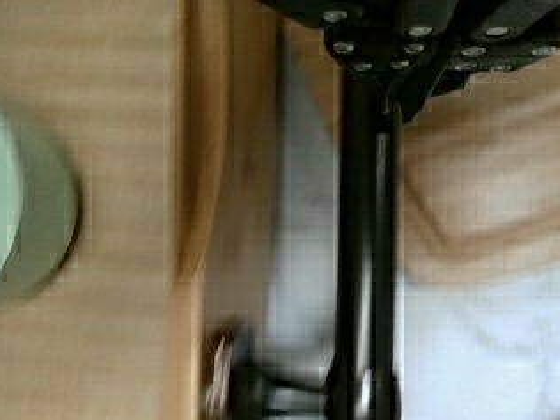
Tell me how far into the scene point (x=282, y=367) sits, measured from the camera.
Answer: approx. 11.4 in
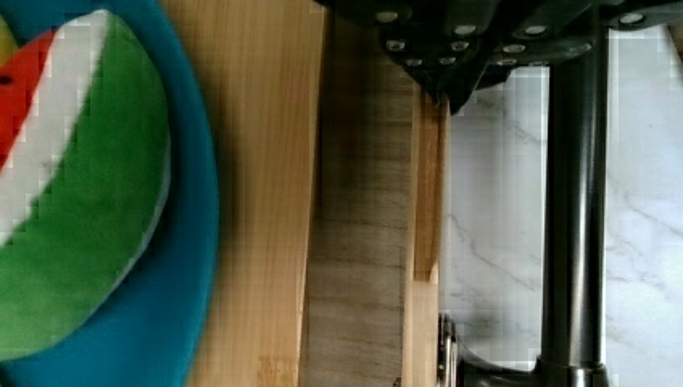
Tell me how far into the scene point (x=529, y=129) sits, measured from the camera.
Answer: approx. 11.2 in
